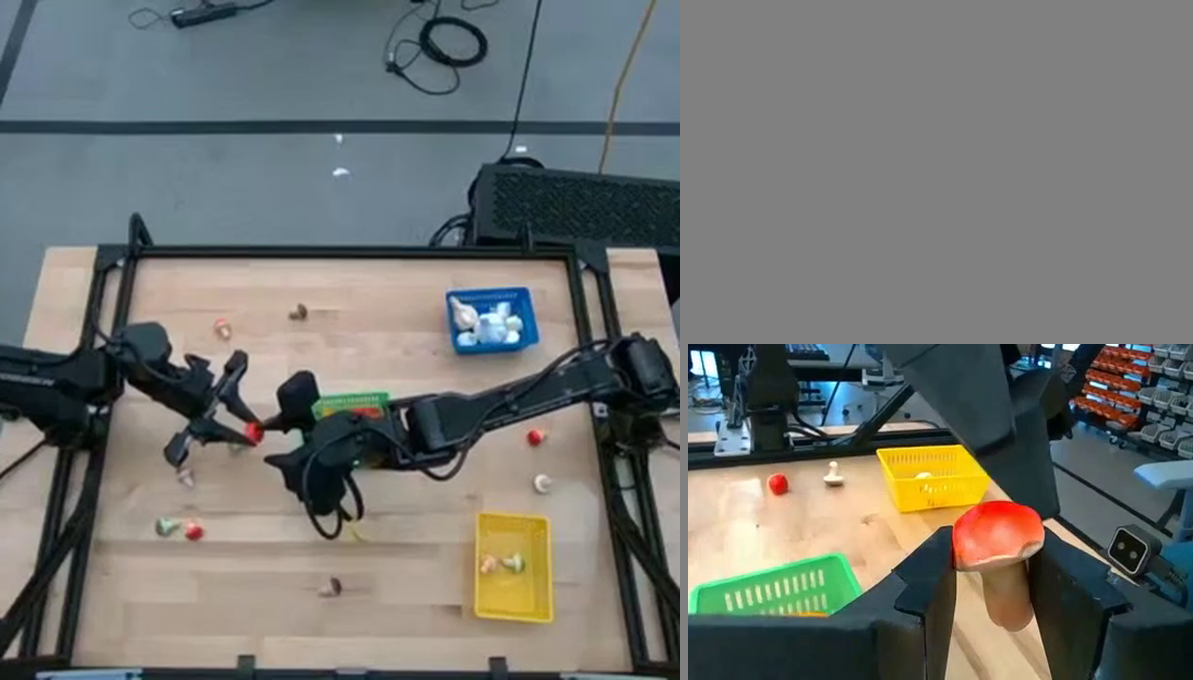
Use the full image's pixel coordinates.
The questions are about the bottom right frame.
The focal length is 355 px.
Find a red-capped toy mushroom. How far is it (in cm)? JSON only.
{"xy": [999, 532], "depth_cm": 8.7}
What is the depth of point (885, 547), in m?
0.42
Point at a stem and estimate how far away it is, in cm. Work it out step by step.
Pixel: (1003, 573)
Opposite edges: (985, 600), (1028, 595)
Span in pixels = sqrt((1028 - 985)^2 + (600 - 595)^2) = 43 px
Actual span ≈ 1.2 cm
Distance from the camera = focal length * actual span / span in pixels = 355 * 1.2 / 43 = 9.9 cm
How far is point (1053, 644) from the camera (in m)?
0.09
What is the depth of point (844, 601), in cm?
30.5
